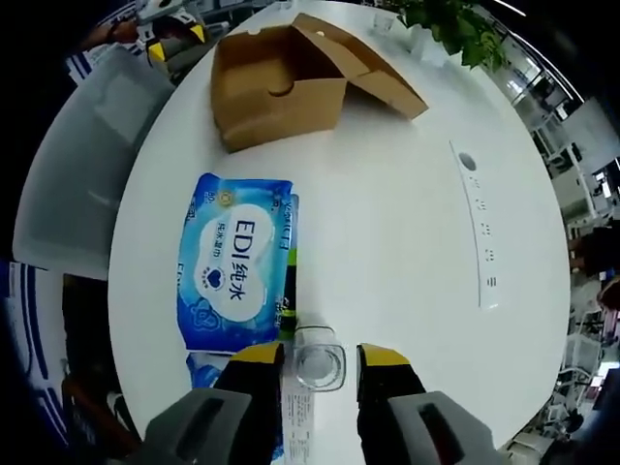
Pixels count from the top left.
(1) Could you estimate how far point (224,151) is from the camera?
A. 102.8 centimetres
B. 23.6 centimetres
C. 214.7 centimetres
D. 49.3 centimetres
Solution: B.
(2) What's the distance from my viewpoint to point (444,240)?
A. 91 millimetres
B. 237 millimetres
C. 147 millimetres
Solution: B.
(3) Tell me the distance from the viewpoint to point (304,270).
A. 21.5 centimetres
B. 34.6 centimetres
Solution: A.
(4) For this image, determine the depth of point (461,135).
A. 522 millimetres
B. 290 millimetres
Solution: B.
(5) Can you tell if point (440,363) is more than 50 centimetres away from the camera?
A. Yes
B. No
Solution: B.
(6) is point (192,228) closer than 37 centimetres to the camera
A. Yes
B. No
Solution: A.
